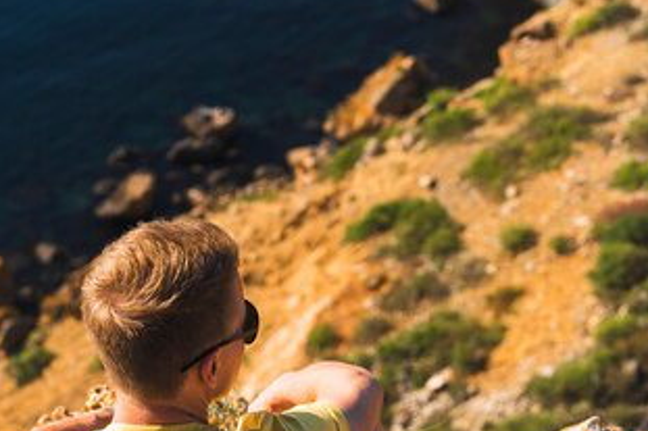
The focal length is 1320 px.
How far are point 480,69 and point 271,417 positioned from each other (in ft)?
103

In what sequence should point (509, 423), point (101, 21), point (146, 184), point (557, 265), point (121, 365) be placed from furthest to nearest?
point (101, 21) → point (146, 184) → point (557, 265) → point (509, 423) → point (121, 365)

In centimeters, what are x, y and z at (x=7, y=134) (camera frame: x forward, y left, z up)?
(3334, 804, 206)

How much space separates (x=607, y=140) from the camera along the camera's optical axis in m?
24.4

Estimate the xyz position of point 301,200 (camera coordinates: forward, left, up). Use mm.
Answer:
(28387, 495, 311)

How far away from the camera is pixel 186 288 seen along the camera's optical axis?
3.96 metres

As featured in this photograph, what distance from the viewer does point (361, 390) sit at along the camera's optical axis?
502 centimetres

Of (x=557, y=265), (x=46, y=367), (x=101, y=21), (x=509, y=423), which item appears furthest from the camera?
(x=101, y=21)

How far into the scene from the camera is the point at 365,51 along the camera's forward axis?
36.0m

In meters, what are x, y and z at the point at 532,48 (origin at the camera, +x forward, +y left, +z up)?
(33.58, -5.22, 4.18)

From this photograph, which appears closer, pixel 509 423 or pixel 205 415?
pixel 205 415

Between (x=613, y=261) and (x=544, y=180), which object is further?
(x=544, y=180)

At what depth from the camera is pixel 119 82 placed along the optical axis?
115 ft

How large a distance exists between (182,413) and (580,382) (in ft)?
46.5

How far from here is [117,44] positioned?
3674 centimetres

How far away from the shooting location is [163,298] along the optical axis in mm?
3921

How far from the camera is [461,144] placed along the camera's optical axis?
27.2m

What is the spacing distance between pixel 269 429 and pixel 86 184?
91.0 feet

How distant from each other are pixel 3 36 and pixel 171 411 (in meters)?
34.5

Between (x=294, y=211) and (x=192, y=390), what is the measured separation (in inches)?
926

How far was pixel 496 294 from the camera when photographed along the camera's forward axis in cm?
2101

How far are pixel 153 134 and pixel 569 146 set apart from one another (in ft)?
40.6

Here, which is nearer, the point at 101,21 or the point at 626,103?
the point at 626,103
